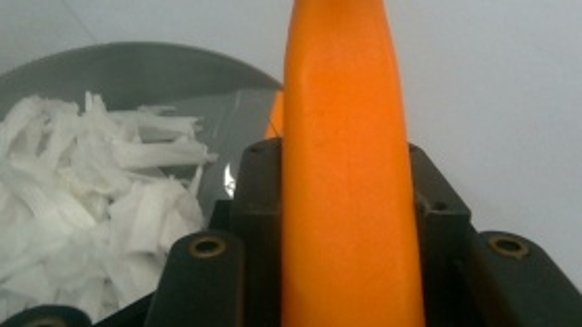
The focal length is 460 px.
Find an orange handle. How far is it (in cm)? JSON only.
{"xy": [353, 321], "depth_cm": 7.0}
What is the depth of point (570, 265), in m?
0.191
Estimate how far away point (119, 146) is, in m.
0.200
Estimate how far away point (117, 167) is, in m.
0.196
